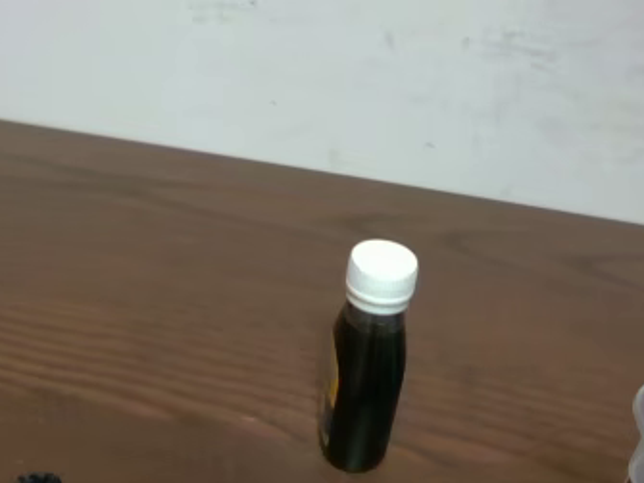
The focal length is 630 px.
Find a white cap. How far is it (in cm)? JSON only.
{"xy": [381, 276], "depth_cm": 25.9}
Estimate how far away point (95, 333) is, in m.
0.373
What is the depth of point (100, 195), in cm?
52.3
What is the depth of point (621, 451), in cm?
34.7
